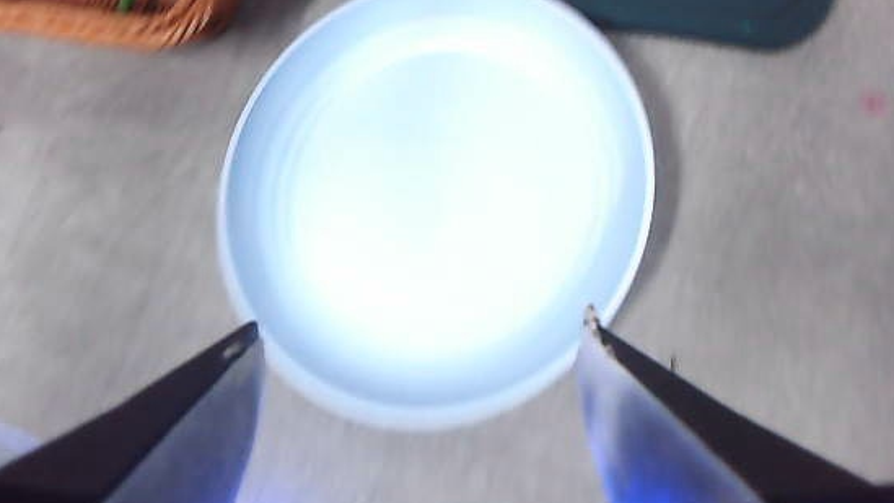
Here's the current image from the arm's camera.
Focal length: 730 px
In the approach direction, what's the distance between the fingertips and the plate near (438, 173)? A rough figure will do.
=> 0.21 meters
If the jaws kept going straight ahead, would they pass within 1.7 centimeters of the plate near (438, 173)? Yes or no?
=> no
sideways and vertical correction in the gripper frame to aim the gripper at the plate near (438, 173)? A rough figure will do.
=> right: 0.01 meters / down: 0.04 meters
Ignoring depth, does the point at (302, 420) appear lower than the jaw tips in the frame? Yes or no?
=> yes
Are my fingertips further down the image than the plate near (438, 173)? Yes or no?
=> yes
